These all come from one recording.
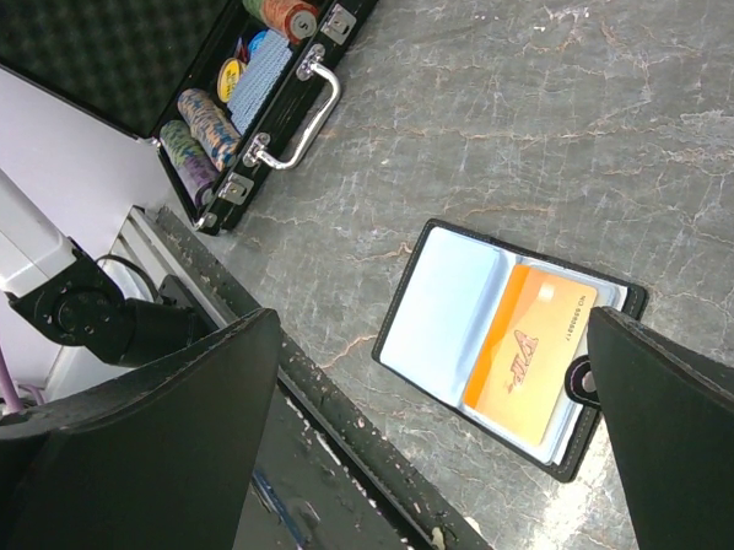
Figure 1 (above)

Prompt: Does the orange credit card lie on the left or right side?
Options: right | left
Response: right

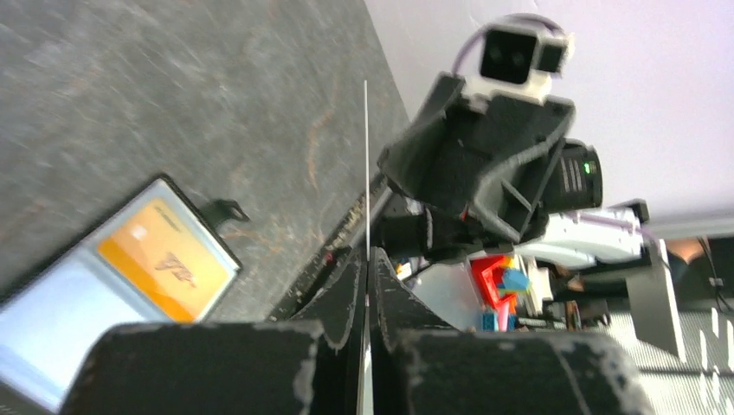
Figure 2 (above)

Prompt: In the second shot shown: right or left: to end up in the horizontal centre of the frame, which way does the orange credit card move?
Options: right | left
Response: right

